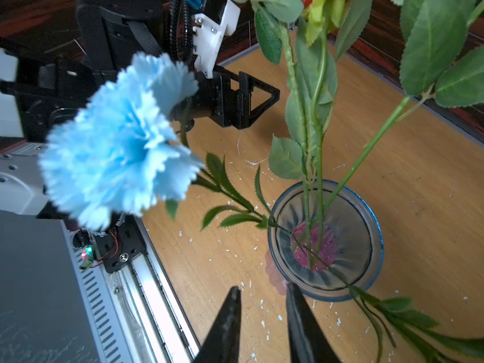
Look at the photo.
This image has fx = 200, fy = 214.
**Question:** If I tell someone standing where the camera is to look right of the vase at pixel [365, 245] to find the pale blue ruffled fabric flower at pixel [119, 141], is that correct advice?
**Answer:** No.

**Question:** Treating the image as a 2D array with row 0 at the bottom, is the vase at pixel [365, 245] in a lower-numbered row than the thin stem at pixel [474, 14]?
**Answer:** Yes.

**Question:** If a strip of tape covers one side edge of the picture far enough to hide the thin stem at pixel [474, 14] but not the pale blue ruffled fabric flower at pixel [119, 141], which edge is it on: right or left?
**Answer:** Right.

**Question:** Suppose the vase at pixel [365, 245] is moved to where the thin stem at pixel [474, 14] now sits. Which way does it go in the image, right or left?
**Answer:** Right.

